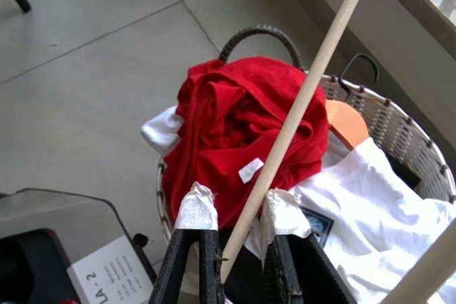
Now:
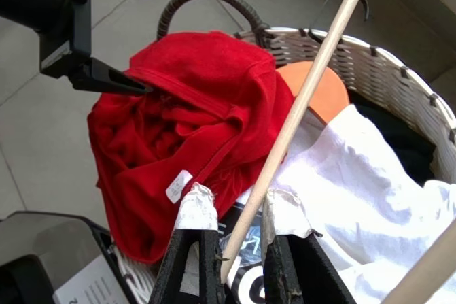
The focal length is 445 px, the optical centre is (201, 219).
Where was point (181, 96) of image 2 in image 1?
[261, 103]
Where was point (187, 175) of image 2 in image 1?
[260, 163]
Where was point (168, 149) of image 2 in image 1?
[236, 143]
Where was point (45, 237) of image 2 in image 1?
[64, 214]
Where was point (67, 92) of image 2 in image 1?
[57, 94]
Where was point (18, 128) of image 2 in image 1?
out of view
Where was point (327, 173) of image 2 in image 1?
[348, 185]
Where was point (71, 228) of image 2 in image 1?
[92, 209]
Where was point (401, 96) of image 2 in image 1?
[401, 139]
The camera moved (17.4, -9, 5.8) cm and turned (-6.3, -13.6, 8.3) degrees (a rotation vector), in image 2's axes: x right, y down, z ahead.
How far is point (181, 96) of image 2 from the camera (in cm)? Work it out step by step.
Match in image 1: (261, 103)
Lens distortion: small
Corrected for the turn = (261, 103) rotated by (6.3, 13.6, -8.3) degrees = (355, 24)
Disparity in x = 355 - 181 = 174 px
Pixels from centre = 355 - 201 = 154 px
Depth = (focal length × move right - pixels from centre × move ahead) / disparity = (445 × 17.4 - 154 × 5.8) / 174 = (7743 - 893.2) / 174 = 6849.8 / 174 = 39.4 cm
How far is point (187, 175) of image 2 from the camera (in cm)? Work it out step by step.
Match in image 1: (260, 163)
Lens distortion: small
Corrected for the turn = (260, 163) rotated by (6.3, 13.6, -8.3) degrees = (362, 91)
Disparity in x = 362 - 187 = 175 px
Pixels from centre = 362 - 201 = 161 px
Depth = (focal length × move right - pixels from centre × move ahead) / disparity = (445 × 17.4 - 161 × 5.8) / 175 = (7743 - 933.8) / 175 = 6809.2 / 175 = 38.9 cm
